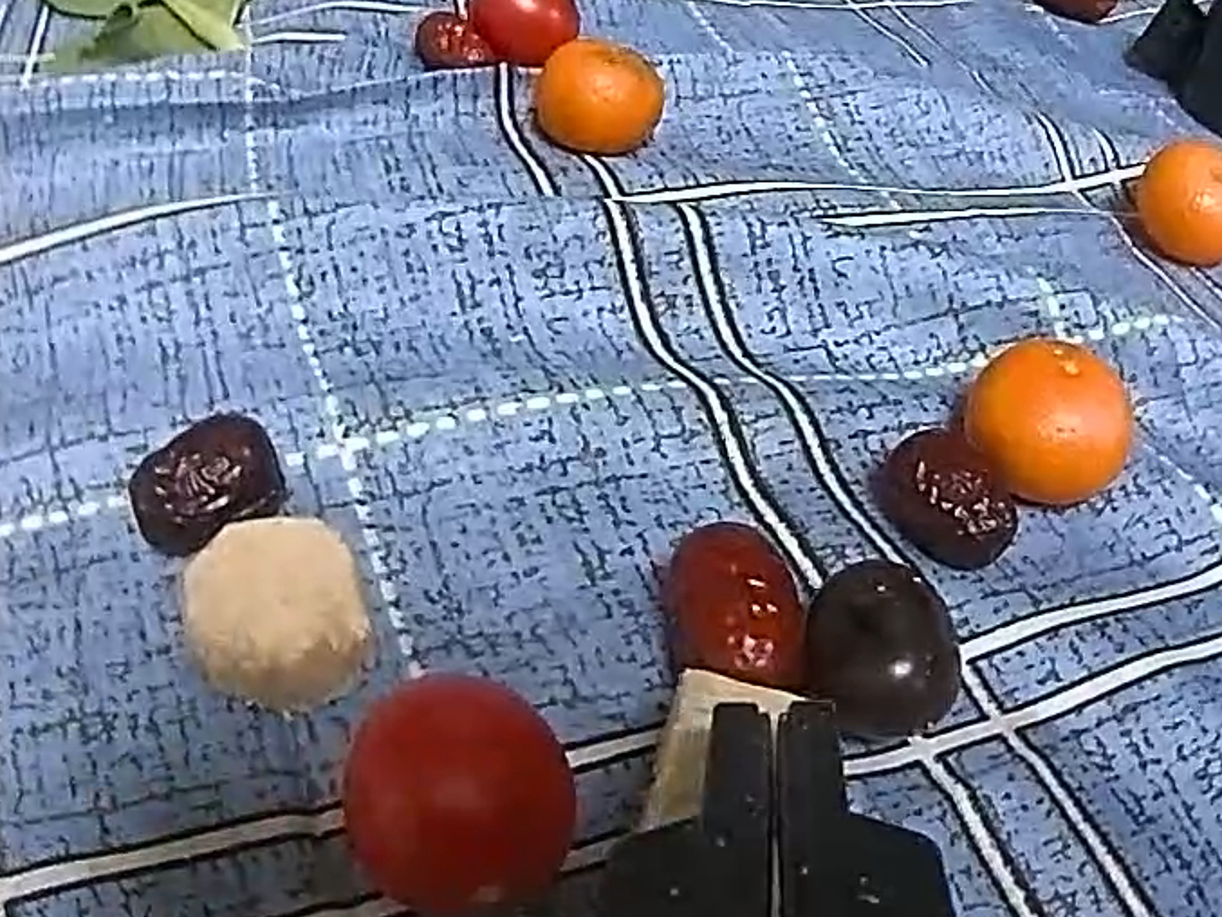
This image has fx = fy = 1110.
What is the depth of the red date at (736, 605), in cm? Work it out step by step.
Real span ≈ 2.2 cm
Opposite edges: (660, 602), (803, 608)
Apparent span = √((803 - 660)² + (608 - 602)²) = 143 px
Depth = focal length · real span / apparent span = 1110 · 2.2 / 143 = 17.1 cm
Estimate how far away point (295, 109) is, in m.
0.254
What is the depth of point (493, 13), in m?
0.291
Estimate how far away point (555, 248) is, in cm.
23.9
